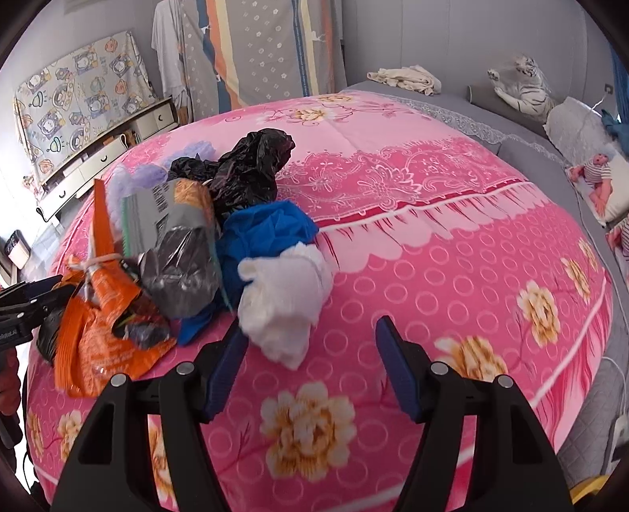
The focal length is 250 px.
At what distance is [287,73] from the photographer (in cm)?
150.9

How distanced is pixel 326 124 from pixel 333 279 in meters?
0.299

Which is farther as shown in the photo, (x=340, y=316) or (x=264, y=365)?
(x=340, y=316)

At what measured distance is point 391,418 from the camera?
0.092 metres

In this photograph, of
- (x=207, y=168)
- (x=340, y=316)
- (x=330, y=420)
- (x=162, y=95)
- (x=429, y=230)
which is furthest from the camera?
(x=162, y=95)

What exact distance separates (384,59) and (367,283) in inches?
89.05

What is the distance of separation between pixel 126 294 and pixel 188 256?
0.047 meters

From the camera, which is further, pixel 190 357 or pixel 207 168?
pixel 207 168

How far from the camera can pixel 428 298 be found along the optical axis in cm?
13.6

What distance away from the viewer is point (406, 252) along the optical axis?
0.165 m

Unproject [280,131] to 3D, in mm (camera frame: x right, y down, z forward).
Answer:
(-29, -107, 190)

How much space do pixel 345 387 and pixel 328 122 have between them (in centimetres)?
37.7

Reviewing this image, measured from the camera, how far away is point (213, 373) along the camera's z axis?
0.071 metres

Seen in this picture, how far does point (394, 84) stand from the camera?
4.263 ft

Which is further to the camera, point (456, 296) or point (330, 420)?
point (456, 296)

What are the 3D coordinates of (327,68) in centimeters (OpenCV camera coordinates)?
(9.7, -136.5, 138.8)

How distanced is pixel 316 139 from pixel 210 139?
0.630 ft

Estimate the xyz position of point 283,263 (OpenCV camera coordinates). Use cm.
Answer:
(-1.4, 0.4, 11.3)

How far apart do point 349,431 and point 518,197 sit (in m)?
0.297

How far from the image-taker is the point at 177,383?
6.2cm

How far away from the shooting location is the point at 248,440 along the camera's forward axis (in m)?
0.088

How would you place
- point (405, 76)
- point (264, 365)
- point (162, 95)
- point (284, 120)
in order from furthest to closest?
point (162, 95), point (405, 76), point (284, 120), point (264, 365)

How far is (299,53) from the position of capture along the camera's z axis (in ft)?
4.453
